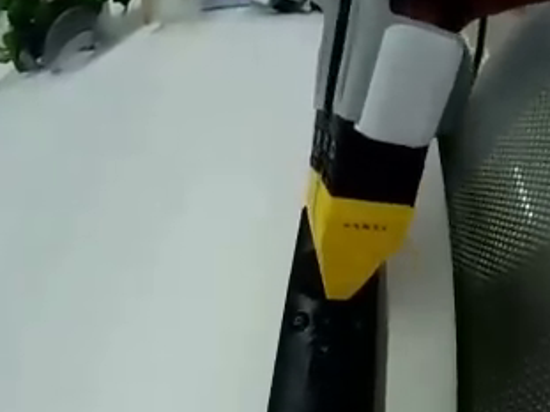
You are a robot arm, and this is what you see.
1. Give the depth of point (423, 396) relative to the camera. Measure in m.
Approximately 0.120 m.
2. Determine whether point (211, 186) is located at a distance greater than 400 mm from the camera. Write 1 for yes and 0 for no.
0
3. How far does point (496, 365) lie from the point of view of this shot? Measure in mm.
Depth: 127 mm.
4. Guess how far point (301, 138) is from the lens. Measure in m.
Its depth is about 0.246 m.
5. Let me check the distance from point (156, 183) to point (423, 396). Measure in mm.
It's about 192 mm.
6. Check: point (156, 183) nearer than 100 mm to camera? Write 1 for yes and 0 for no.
0
